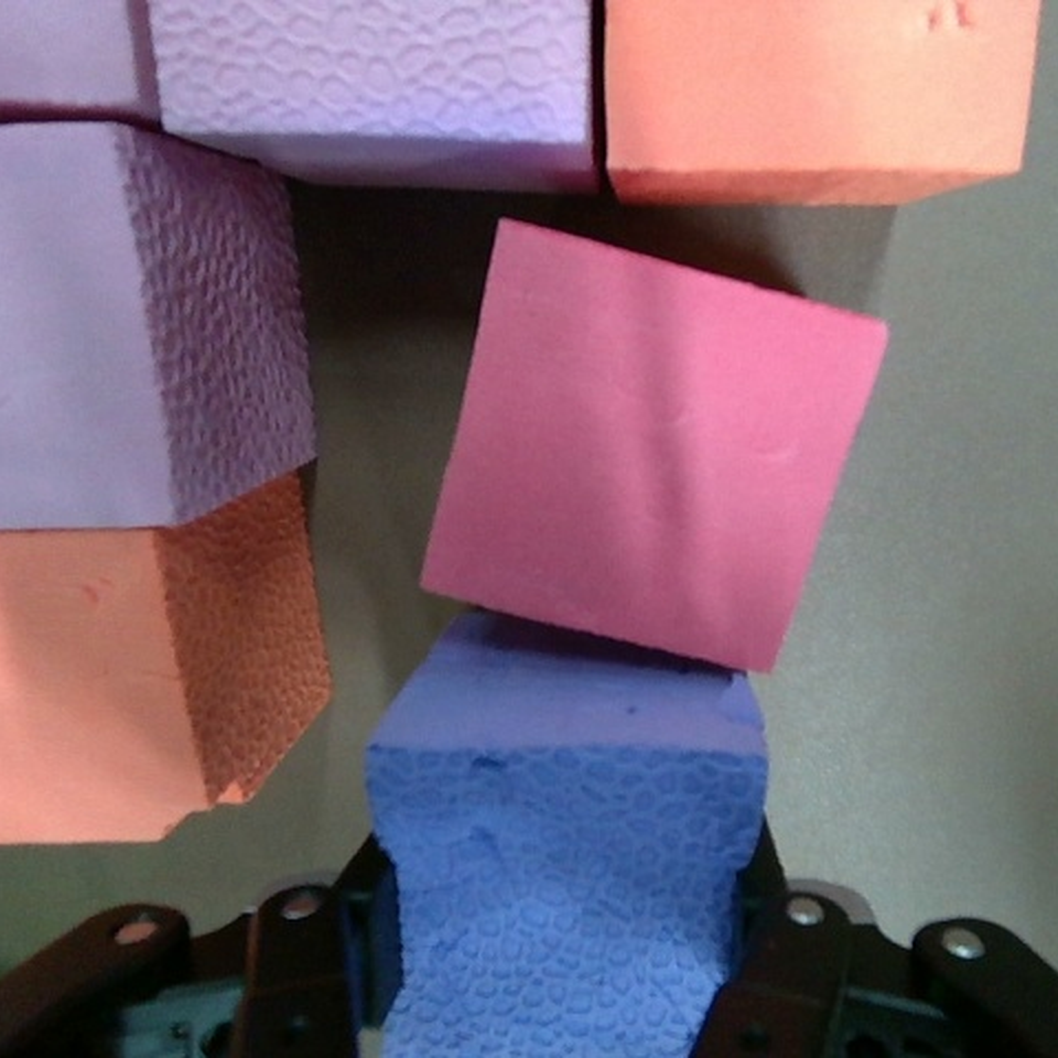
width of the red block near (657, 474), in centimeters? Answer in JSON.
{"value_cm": 5.8}
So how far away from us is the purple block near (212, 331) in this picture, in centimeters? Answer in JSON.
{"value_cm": 14.5}
